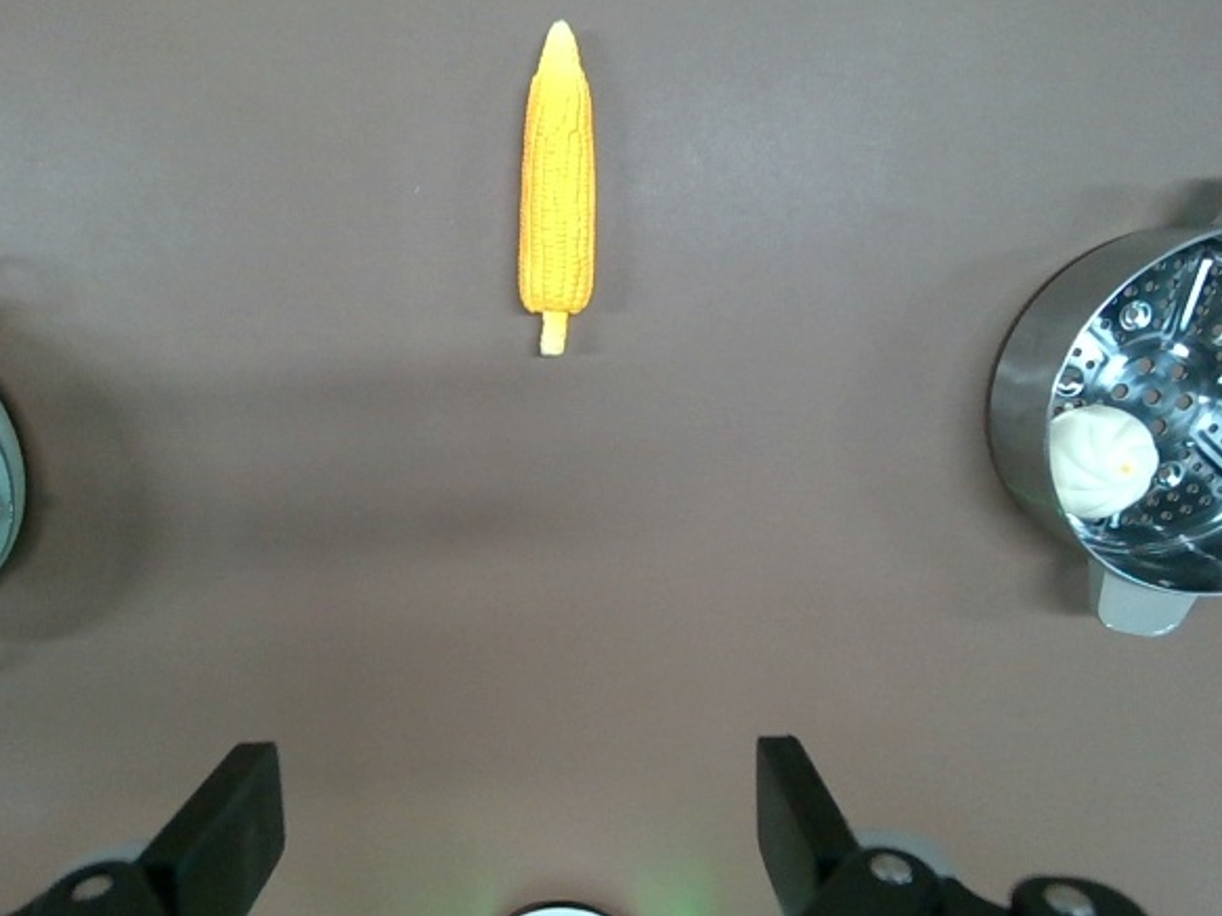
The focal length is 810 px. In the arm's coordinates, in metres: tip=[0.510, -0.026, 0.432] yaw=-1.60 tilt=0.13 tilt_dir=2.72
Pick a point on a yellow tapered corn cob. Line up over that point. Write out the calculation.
Yellow tapered corn cob: pixel (558, 200)
Where the gripper would land: (584, 395)
Offset right in the image ≈ -0.014 m
Offset up in the image ≈ 0.132 m
Image right, in the arm's axes = (cos(yaw), sin(yaw)) = (cos(-1.60), sin(-1.60)) = (-0.029, -1.000)
Image up, in the arm's axes = (-sin(yaw), cos(yaw)) = (1.000, -0.029)
Move = offset right · image right + offset up · image up = -0.014 · (-0.029, -1.000) + 0.132 · (1.000, -0.029) = (0.132, 0.010) m
Goal = tip + move = (0.510, -0.026) + (0.132, 0.010) = (0.642, -0.016) m
Length of the move = √(0.132² + 0.010²) = 0.132 m
Lined up already (within 0.02 m)? 0.132 ≥ 0.02, so no
